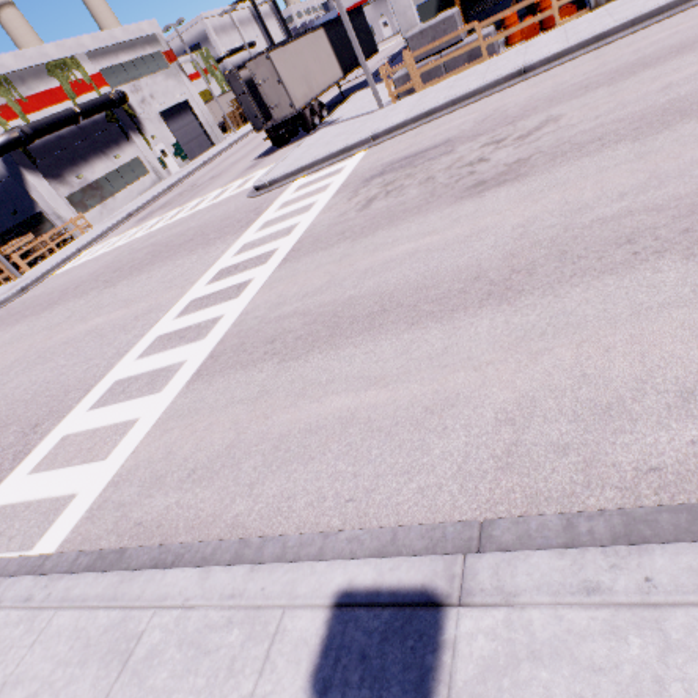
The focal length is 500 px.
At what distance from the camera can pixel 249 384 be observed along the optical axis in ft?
23.0

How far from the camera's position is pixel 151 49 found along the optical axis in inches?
1966

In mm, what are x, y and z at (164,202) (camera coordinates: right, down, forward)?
(-11194, -8933, 33388)

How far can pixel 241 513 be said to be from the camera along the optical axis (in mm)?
4836

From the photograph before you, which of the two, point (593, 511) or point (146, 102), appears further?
point (146, 102)

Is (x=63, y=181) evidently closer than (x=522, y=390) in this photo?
No

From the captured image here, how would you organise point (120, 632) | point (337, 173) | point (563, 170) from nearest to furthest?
1. point (120, 632)
2. point (563, 170)
3. point (337, 173)

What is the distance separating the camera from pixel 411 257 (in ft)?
26.1

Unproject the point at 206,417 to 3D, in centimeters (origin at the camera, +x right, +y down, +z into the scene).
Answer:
(-184, 93, 682)

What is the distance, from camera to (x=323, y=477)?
4680 millimetres

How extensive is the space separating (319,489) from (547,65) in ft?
47.8

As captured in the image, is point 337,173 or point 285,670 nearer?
point 285,670

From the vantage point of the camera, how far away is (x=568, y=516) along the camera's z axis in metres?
3.05

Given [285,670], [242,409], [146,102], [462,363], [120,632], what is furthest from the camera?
[146,102]

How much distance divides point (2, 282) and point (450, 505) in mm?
36935

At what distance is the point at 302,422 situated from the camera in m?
5.61

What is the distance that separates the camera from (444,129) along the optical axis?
1402 centimetres

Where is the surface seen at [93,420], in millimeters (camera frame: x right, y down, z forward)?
(-4132, 1213, 8672)

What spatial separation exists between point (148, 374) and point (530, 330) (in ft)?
22.4

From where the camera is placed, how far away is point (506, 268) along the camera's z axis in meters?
6.22

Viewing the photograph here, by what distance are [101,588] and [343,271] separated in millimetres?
5923

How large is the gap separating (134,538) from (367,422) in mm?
2728

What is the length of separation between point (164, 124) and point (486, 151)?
45.6 meters
